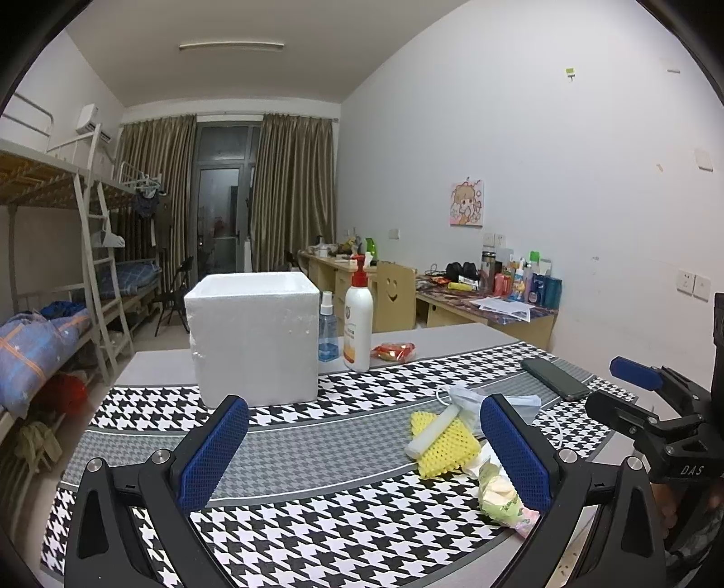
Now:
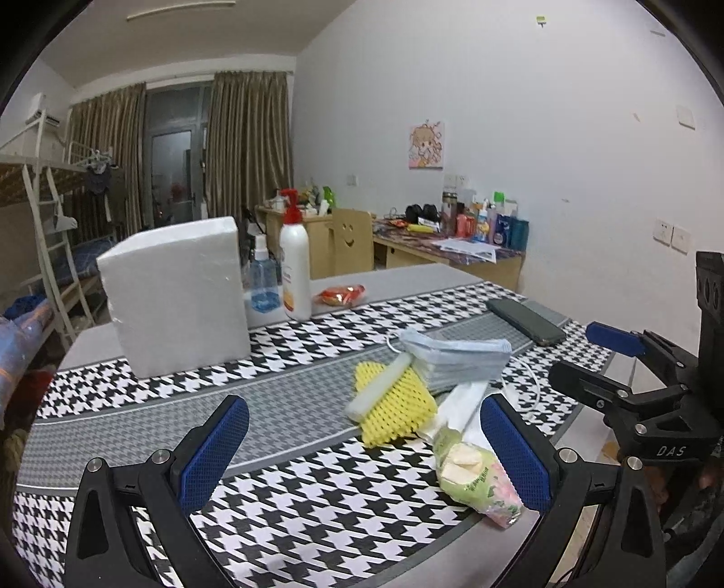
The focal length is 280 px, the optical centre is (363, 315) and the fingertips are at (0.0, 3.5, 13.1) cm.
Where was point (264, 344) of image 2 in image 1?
[328, 390]
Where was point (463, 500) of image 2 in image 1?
[499, 518]
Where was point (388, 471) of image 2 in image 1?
[440, 497]
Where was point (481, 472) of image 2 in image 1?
[513, 497]
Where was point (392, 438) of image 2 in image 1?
[443, 472]
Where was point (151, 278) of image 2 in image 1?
[235, 322]
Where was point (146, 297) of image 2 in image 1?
[229, 339]
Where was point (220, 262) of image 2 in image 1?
[302, 317]
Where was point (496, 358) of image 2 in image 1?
[528, 411]
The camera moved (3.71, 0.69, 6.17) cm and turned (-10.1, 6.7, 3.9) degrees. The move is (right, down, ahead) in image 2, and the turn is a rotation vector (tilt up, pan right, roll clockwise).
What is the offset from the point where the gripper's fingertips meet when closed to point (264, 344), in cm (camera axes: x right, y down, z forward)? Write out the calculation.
In image 1: (328, 390)
Lens distortion: too large to triangulate
Depth ≈ 36.3 cm
Right of the camera ≈ -13.6 cm
Down from the camera ≈ 4.1 cm
Offset = (right, down, depth) - fingertips = (-13.6, 4.1, 36.3) - (0.0, 3.5, 13.1) = (-13.6, 0.6, 23.2) cm
Between the fingers? no
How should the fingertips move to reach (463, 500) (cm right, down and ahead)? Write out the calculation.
In image 1: (499, 518)
Lens distortion: too large to triangulate
Depth ≈ 15.2 cm
Right of the camera ≈ 6.9 cm
Down from the camera ≈ 12.8 cm
Offset = (right, down, depth) - fingertips = (6.9, 12.8, 15.2) - (0.0, 3.5, 13.1) = (6.9, 9.3, 2.1) cm
Between the fingers? no
